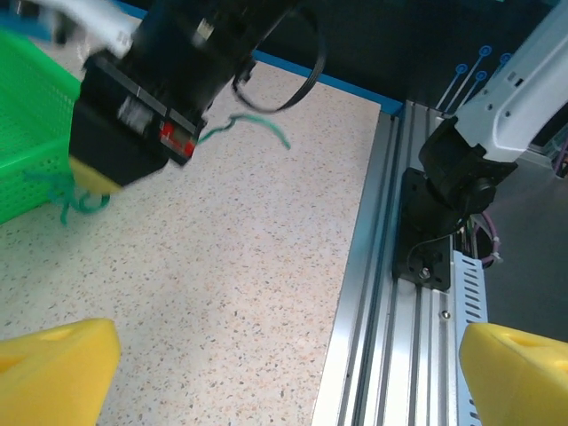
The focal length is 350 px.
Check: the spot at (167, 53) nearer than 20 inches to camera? yes
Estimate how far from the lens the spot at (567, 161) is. 23.6 inches
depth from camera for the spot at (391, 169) 21.1 inches
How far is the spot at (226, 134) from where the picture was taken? 19.9 inches
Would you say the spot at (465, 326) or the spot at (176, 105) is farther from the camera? the spot at (465, 326)
